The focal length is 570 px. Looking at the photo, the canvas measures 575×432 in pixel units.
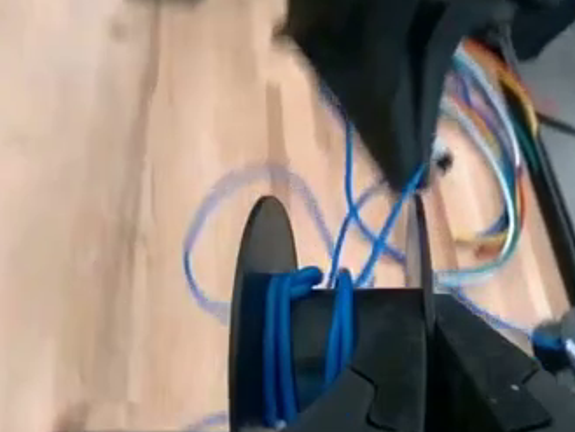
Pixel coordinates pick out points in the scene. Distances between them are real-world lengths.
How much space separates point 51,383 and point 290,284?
0.23 m

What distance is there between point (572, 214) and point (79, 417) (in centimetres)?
208.7

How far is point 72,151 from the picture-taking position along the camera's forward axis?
384 millimetres

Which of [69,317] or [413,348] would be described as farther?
[69,317]

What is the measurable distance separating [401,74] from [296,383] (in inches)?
4.96

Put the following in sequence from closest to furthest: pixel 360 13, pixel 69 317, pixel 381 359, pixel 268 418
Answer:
pixel 381 359, pixel 268 418, pixel 360 13, pixel 69 317

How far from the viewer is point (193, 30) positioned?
18.99 inches

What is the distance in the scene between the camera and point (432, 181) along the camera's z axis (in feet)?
1.71

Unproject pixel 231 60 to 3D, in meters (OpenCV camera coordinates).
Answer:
(-0.045, -0.130, 0.485)

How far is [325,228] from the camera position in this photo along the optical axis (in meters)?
0.44

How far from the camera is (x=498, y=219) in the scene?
53.7 centimetres

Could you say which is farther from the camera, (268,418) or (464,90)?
(464,90)

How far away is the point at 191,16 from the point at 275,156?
0.14 meters

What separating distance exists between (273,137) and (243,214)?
0.266 ft

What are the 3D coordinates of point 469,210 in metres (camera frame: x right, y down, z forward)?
(0.176, -0.005, 0.526)

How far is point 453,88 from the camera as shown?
0.60m

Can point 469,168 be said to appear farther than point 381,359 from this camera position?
Yes

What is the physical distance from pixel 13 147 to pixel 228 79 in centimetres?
17.2

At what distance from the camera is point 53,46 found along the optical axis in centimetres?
41.6

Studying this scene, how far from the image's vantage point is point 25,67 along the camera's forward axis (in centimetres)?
39.9

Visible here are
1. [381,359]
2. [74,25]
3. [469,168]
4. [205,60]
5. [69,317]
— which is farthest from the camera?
[469,168]

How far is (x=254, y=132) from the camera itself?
45.8 centimetres

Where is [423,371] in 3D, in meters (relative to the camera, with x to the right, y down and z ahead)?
(0.017, 0.020, 0.069)
